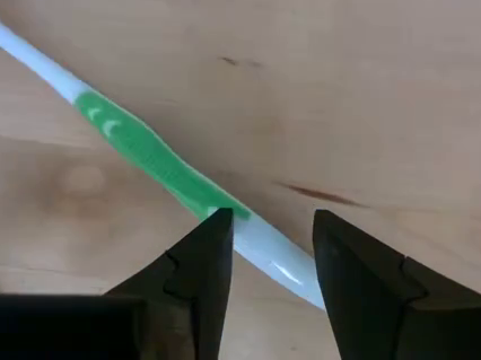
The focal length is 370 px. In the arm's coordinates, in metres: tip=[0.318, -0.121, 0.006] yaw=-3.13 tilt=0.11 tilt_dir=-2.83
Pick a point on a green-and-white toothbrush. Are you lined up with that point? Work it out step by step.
Green-and-white toothbrush: pixel (139, 151)
Spot straight below the gripper: (265, 208)
Error right in the picture ≈ -0.039 m
Error up in the picture ≈ 0.020 m
Picture right, in the arm's axes = (cos(yaw), sin(yaw)) = (cos(-3.13), sin(-3.13)) = (-1.000, -0.012)
Picture up, in the arm's axes = (-sin(yaw), cos(yaw)) = (0.012, -1.000)
Move = error right × picture right + error up × picture up = -0.039 × (-1.000, -0.012) + 0.020 × (0.012, -1.000) = (0.039, -0.020) m
Target = tip + move = (0.318, -0.121) + (0.039, -0.020) = (0.357, -0.141) m
Length of the move = √(0.039² + (-0.020)²) = 0.044 m
Lined up (within 0.02 m)? 0.044 ≥ 0.02, so no
